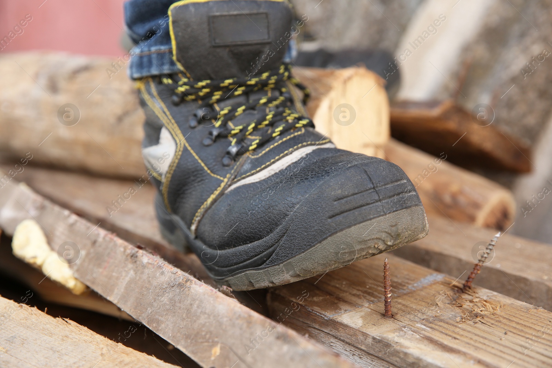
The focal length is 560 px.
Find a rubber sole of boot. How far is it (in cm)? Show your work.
Position in the image: (325, 249)
Edge pixels: (175, 245), (427, 229)
Size in pixels = √((427 − 175)² + (245 − 229)²) = 253 px
Actual size ≈ 14.4 cm
Depth = focal length × actual size ÷ size in pixels = 560 × 14.4 ÷ 253 = 31.9 cm
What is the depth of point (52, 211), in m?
0.458
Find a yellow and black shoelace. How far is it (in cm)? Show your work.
Position in the image: (225, 115)
Edge pixels: (172, 101), (311, 120)
Size in pixels = √((311 − 172)² + (120 − 101)²) = 140 px
Actual size ≈ 9.9 cm
Depth = focal length × actual size ÷ size in pixels = 560 × 9.9 ÷ 140 = 39.6 cm
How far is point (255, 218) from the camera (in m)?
0.345
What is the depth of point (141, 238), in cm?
48.6
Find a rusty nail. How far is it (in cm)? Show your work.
Position in the image: (387, 288)
Edge pixels: (385, 258), (388, 316)
Size in pixels = √((388 − 385)² + (316 − 258)²) = 58 px
Actual size ≈ 3.3 cm
Depth = focal length × actual size ÷ size in pixels = 560 × 3.3 ÷ 58 = 31.9 cm
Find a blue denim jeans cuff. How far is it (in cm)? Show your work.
Position in the image: (151, 61)
Edge pixels: (128, 64), (172, 58)
Size in pixels = √((172 − 128)² + (64 − 58)²) = 44 px
Actual size ≈ 3.2 cm
Depth = focal length × actual size ÷ size in pixels = 560 × 3.2 ÷ 44 = 40.7 cm
